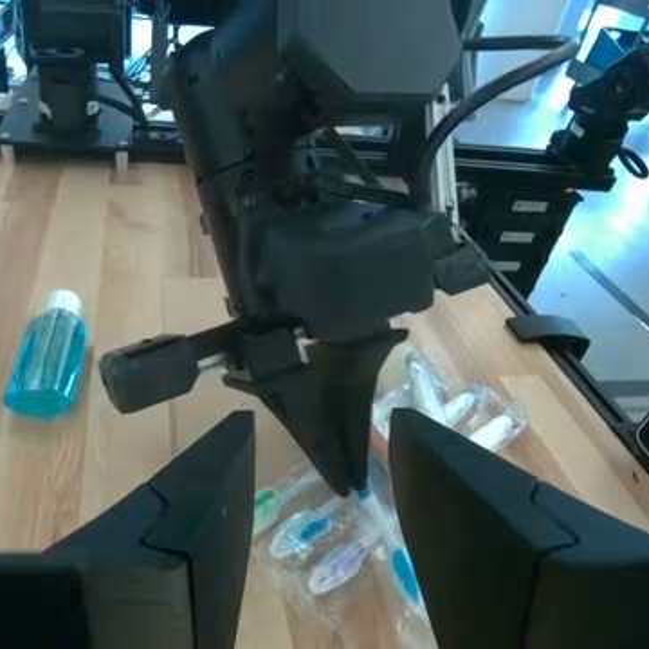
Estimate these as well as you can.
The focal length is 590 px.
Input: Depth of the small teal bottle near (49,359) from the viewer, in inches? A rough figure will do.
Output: Around 13 inches
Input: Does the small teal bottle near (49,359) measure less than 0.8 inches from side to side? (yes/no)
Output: No
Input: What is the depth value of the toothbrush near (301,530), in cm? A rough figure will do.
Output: Around 28 centimeters
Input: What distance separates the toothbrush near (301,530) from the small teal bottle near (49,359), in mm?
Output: Around 165 millimeters
